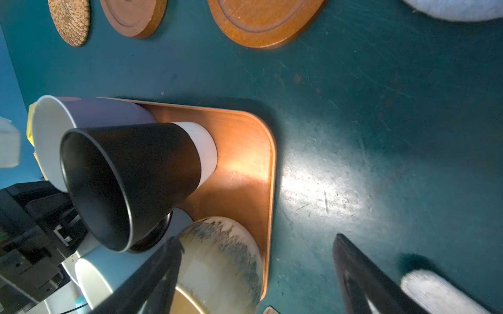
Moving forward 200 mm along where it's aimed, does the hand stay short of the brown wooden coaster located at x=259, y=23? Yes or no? No
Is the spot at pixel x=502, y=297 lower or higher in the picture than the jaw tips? Lower
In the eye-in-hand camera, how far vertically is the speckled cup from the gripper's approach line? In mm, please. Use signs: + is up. -56
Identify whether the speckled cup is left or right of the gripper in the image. left
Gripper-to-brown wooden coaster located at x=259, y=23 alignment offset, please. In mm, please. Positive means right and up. (7, 106)
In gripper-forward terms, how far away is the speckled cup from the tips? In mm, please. 17
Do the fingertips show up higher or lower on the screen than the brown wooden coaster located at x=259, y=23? Lower
